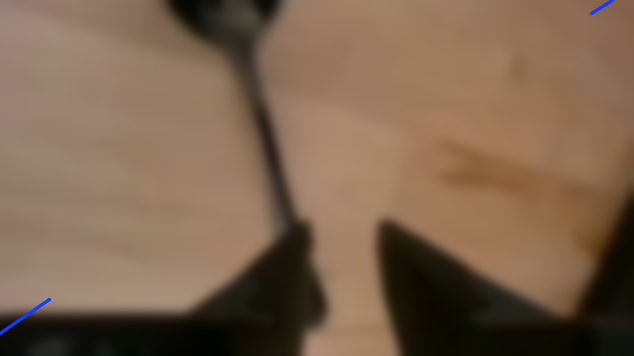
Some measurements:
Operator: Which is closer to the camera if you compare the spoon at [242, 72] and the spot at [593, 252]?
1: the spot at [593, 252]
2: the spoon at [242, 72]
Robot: 2
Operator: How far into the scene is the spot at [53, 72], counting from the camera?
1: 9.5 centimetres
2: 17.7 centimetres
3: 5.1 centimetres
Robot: 1
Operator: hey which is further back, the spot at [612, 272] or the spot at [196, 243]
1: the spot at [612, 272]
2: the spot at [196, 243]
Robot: 1
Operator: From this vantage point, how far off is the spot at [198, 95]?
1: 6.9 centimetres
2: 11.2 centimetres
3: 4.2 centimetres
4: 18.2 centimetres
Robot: 2
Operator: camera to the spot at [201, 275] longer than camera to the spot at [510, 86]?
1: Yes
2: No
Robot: 2
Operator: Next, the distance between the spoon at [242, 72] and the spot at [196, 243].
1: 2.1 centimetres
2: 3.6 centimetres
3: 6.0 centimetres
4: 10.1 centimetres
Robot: 3
